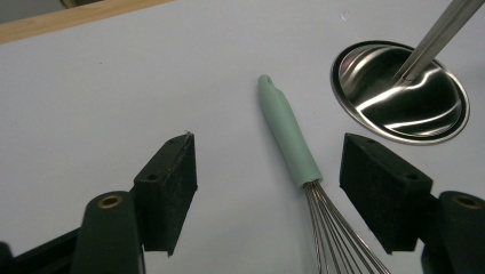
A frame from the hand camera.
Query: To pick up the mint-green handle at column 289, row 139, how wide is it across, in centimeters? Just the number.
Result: 2.3
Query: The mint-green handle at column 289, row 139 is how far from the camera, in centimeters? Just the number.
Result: 21.0
